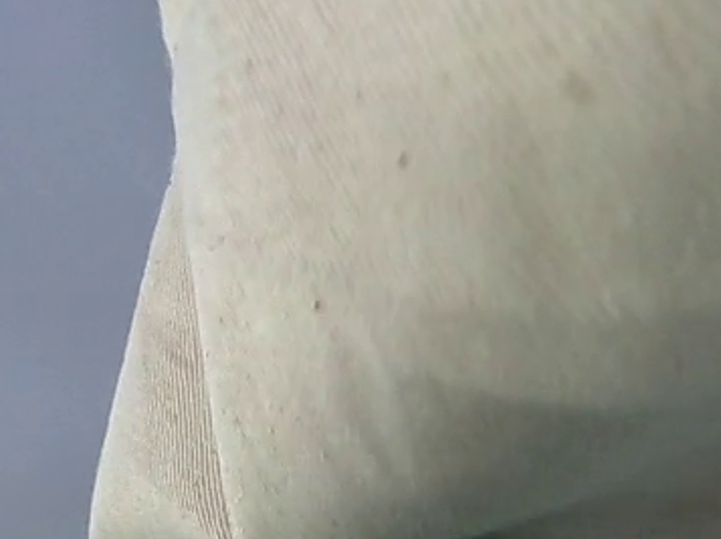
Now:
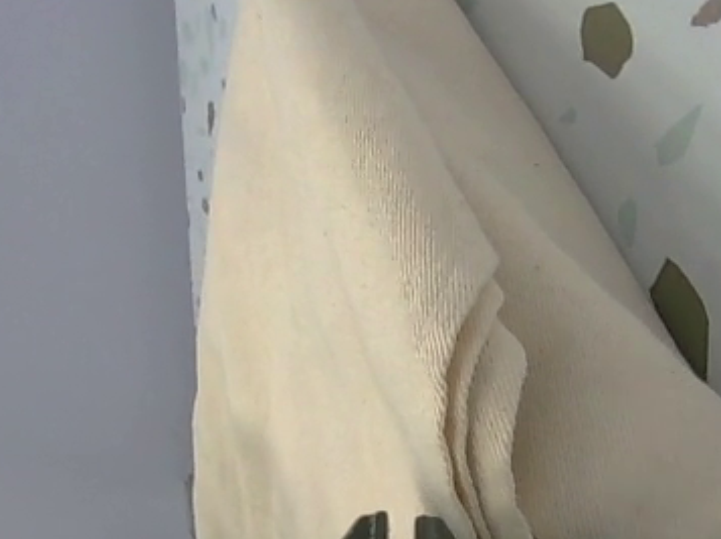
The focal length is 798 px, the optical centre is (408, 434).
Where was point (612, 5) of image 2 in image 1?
out of view
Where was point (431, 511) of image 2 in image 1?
moved
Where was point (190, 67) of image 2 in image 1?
out of view
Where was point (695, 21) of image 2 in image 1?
out of view
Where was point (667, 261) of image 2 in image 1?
out of view
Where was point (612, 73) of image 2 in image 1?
out of view
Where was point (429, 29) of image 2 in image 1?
out of view
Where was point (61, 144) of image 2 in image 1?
out of view
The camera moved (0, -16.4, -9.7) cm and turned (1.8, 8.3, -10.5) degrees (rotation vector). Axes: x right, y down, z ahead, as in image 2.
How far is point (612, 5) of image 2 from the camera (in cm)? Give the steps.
Match in image 1: out of view, so can't triangulate
Depth ~ 17.3 cm
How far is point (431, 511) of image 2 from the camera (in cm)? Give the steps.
Match in image 1: it moved, so can't triangulate
Depth ~ 14.8 cm
